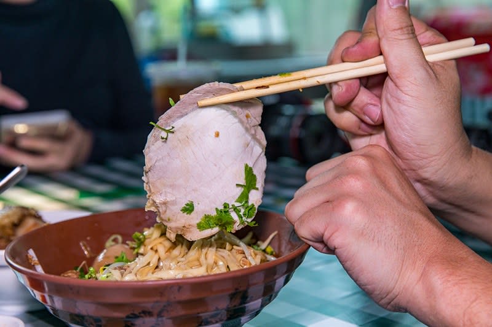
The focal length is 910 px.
Prompt: So how far away from us is the slice of boiled pork @ 203,162 in this picture?
[a] 56.8 centimeters
[b] 122.2 centimeters
Response: [a]

Prompt: How much farther from the camera is the green herb garnish @ 237,208 than the brown ceramic bowl @ 148,294?
[a] 5.7 centimeters
[b] 3.9 centimeters
[c] 8.3 centimeters
Response: [c]

Prompt: Identify whichever of pixel 366,94 and pixel 226,118 lies farther from the camera.
[a] pixel 226,118
[b] pixel 366,94
Response: [b]

